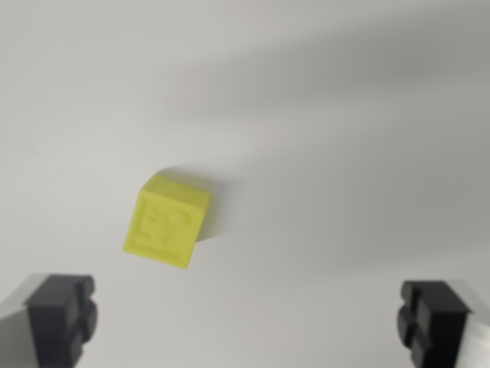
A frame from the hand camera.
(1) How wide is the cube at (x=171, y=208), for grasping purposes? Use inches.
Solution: That'd be about 2.1 inches.
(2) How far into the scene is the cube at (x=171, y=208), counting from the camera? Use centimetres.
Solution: About 30.7 centimetres.
